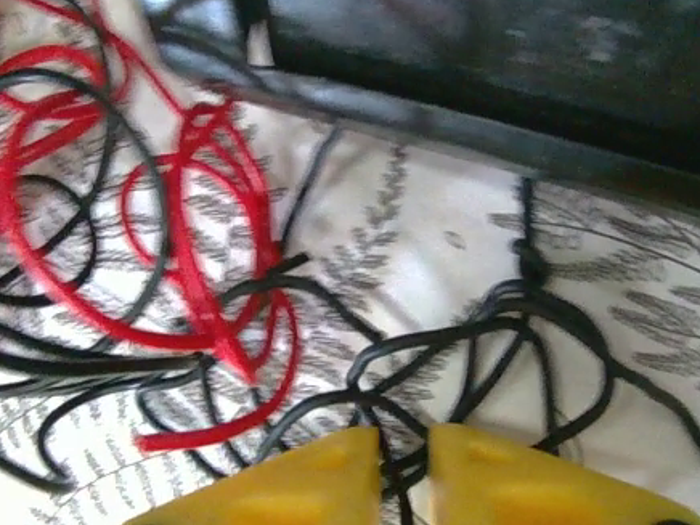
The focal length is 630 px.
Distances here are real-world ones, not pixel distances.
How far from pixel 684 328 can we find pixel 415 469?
4.6 cm

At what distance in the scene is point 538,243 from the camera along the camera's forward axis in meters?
0.093

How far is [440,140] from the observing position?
2.67 inches

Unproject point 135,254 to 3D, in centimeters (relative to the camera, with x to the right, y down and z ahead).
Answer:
(-3.8, -0.2, 11.6)

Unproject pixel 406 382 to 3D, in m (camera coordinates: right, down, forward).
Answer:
(0.009, 0.019, 0.100)

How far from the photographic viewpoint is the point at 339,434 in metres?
0.088

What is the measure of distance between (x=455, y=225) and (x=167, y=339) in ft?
0.151

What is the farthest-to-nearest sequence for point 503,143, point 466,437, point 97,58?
point 97,58 > point 466,437 > point 503,143

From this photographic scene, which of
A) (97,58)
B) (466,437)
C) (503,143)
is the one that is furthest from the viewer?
(97,58)

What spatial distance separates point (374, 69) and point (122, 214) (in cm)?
6.7

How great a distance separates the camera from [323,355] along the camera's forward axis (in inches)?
4.10

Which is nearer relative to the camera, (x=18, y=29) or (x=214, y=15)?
(x=214, y=15)

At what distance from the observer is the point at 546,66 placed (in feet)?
0.190

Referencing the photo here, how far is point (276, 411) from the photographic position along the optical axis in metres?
0.107

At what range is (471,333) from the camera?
0.096 metres

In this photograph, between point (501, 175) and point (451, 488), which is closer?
point (451, 488)

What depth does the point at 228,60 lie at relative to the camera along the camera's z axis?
2.82 inches

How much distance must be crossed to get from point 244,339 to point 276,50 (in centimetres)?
5.4

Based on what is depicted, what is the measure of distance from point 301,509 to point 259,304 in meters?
0.038

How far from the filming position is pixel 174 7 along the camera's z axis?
0.225 ft

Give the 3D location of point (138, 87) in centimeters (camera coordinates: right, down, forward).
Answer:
(-3.9, -3.2, 11.6)

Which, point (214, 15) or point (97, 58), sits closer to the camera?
point (214, 15)

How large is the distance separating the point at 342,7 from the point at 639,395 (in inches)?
2.65
